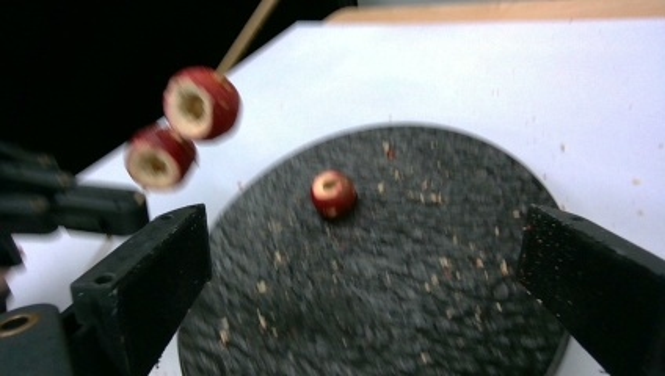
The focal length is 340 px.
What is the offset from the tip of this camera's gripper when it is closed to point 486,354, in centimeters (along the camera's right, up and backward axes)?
(5.2, -5.9, -2.0)

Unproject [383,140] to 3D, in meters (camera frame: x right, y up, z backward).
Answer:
(0.037, 0.034, -0.247)

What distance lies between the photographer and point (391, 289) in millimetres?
176

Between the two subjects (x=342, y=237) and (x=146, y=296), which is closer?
(x=146, y=296)

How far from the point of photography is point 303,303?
18.8cm

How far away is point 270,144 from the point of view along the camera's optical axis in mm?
339

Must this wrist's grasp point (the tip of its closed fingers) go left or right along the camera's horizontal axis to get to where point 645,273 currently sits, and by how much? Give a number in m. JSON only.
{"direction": "right", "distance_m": 0.046}

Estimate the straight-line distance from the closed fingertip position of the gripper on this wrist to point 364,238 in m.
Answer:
0.096

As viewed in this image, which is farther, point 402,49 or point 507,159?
point 402,49

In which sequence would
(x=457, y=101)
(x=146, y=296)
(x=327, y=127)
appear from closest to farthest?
(x=146, y=296), (x=457, y=101), (x=327, y=127)

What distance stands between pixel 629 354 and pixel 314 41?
515 mm

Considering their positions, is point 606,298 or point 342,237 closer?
point 606,298

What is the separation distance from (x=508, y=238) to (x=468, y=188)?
1.57 inches

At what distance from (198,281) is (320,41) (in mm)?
476

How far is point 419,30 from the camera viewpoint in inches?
15.82

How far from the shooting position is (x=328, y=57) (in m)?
0.443

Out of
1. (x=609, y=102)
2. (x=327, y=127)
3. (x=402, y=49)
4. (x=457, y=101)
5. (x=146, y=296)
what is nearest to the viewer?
(x=146, y=296)

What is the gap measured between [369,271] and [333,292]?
0.023 metres

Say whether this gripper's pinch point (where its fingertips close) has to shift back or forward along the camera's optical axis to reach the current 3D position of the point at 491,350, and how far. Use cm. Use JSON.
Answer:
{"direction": "forward", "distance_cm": 2.1}

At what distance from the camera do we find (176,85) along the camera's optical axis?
141 mm

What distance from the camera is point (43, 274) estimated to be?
32.2 centimetres

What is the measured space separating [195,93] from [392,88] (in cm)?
23.0

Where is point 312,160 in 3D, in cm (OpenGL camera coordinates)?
(-1.4, 2.1, -26.0)

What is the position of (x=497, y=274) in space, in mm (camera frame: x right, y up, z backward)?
(76, -40, -155)

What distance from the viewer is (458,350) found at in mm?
140

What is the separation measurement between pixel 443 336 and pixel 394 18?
440 mm

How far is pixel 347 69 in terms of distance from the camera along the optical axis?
1.301 feet
